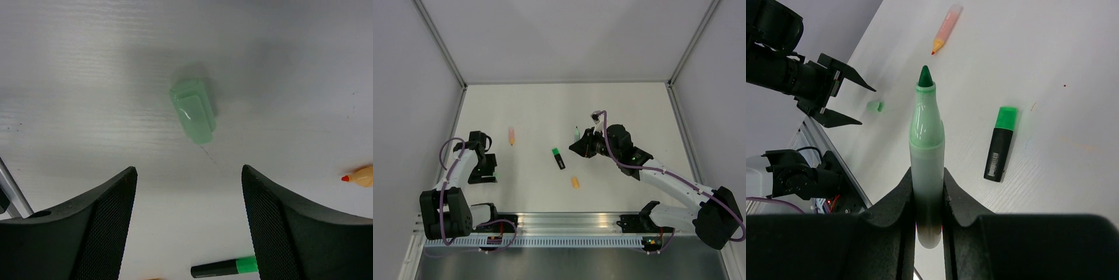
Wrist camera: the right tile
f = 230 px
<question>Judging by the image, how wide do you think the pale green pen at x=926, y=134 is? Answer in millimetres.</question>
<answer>13</answer>
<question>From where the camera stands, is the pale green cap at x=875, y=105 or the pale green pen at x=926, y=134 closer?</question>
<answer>pale green pen</answer>
